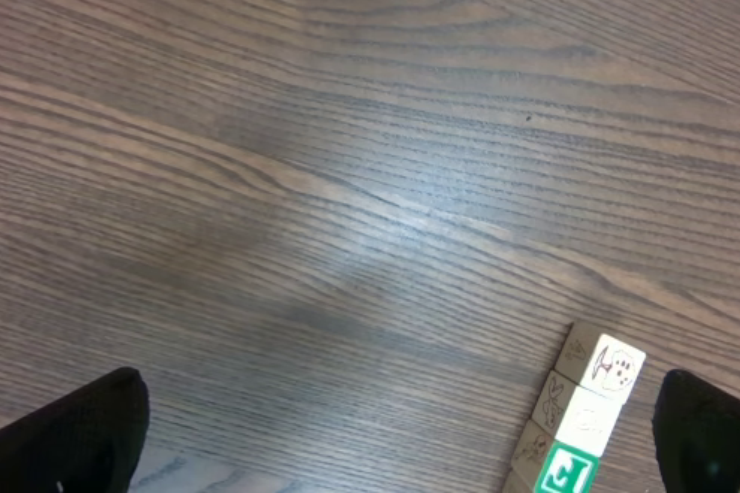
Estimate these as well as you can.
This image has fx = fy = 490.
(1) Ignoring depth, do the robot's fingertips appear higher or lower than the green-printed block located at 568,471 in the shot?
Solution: Higher
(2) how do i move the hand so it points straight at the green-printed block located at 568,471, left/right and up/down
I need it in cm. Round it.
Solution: 9 centimetres right; 15 centimetres down
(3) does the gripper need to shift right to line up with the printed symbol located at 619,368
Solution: Yes
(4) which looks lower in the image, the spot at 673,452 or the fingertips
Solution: The spot at 673,452
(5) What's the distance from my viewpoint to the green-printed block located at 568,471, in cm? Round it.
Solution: 25 centimetres
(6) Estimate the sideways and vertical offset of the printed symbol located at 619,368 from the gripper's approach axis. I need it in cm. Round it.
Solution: 12 centimetres right; 11 centimetres down
